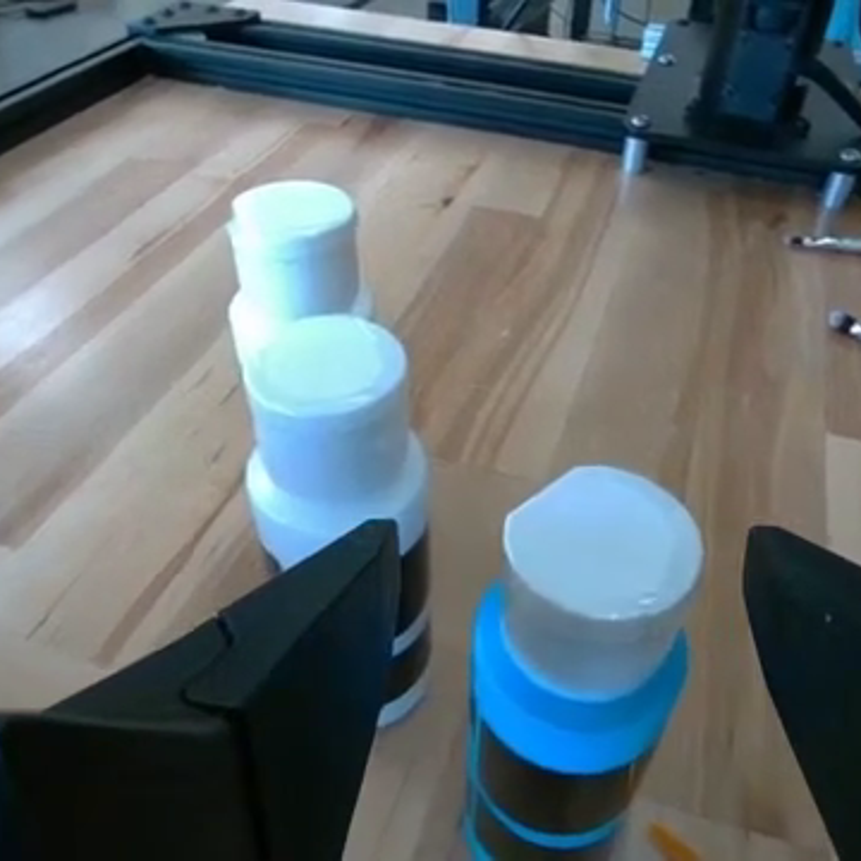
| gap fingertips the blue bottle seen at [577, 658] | 1.3 cm |
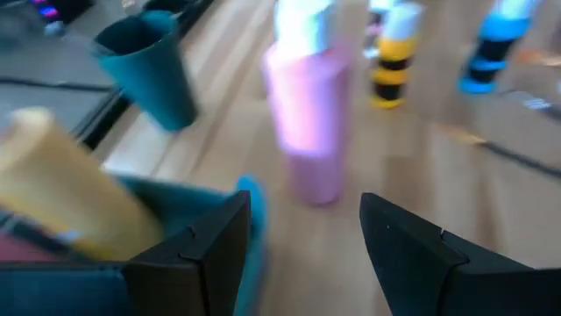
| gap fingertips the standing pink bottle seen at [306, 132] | 7.5 cm |
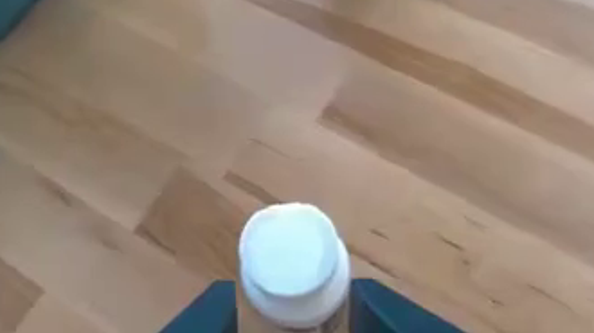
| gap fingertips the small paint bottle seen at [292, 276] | 4.6 cm |
